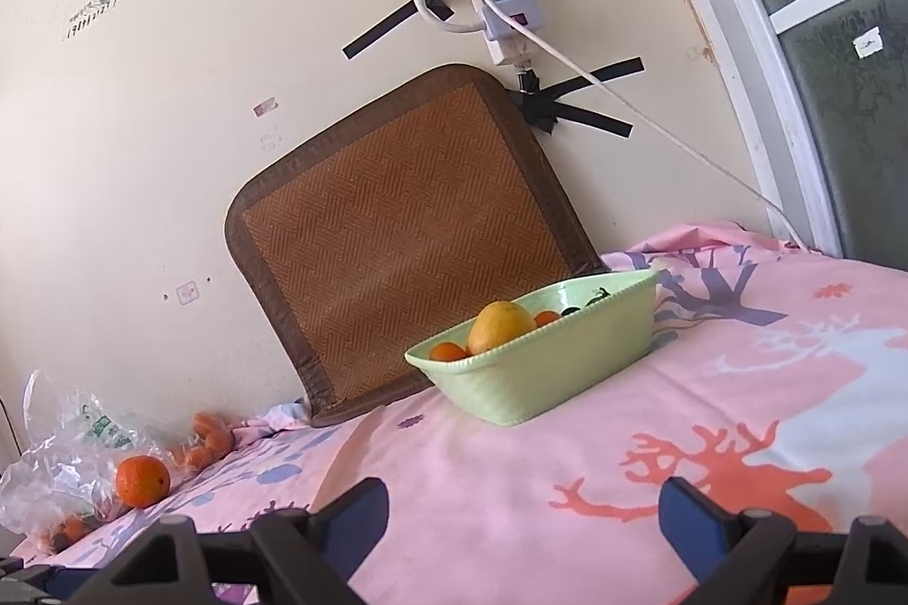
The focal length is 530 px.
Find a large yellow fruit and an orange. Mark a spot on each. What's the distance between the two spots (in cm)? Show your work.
Large yellow fruit: pixel (503, 320), depth ≈ 39.0 cm
Orange: pixel (142, 476), depth ≈ 47.9 cm
Gap in the image plane ≈ 44.7 cm
Depth gap = 47.9 - 39.0 = 8.9 cm
Distance = √(gap in the image plane² + depth gap²) = √(44.7² + 8.9²) = 45.6 cm
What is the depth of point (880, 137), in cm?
37.9
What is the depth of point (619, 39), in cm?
56.4
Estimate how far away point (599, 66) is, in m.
0.57
